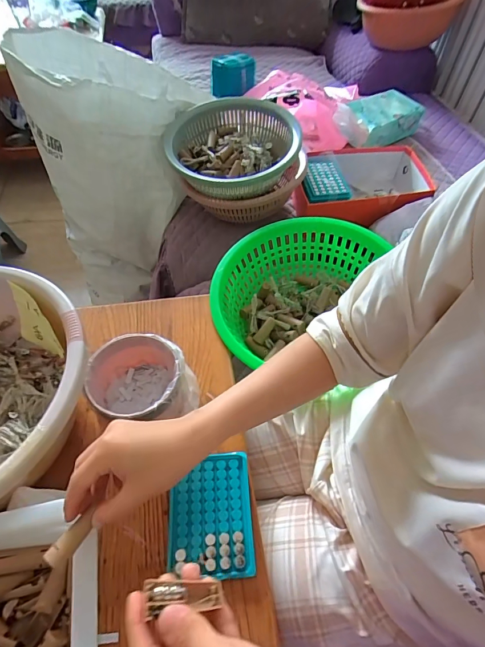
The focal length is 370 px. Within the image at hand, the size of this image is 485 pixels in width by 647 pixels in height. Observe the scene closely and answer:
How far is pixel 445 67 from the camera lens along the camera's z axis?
1249 mm

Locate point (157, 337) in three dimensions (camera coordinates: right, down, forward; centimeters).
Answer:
(-11.3, 1.9, 48.5)

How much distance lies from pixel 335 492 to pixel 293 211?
653mm

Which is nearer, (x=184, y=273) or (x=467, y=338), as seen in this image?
(x=467, y=338)

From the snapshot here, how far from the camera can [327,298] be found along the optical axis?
2.184ft

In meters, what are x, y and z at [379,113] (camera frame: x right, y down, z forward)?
(0.372, -0.572, 0.995)

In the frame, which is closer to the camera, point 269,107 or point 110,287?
point 269,107

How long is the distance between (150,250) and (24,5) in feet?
3.986

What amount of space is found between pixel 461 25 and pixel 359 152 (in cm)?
72.4

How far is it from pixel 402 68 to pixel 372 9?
20.6 cm

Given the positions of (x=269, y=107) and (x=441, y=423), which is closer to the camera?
(x=441, y=423)

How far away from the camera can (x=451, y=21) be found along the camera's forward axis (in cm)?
116.5

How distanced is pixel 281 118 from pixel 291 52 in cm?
83.4

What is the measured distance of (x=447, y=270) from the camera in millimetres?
263

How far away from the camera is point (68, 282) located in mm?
1345

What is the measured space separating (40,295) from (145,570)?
0.349 metres

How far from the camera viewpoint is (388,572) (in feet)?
1.306

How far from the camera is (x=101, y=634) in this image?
0.365 m

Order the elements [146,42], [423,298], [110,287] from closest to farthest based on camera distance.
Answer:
[423,298] → [110,287] → [146,42]

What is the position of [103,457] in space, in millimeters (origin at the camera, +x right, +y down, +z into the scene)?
(-111, 107, 291)

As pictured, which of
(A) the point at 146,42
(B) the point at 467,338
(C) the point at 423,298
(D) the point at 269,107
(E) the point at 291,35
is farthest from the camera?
(A) the point at 146,42

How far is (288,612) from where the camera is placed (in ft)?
1.323

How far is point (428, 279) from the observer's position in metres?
0.278
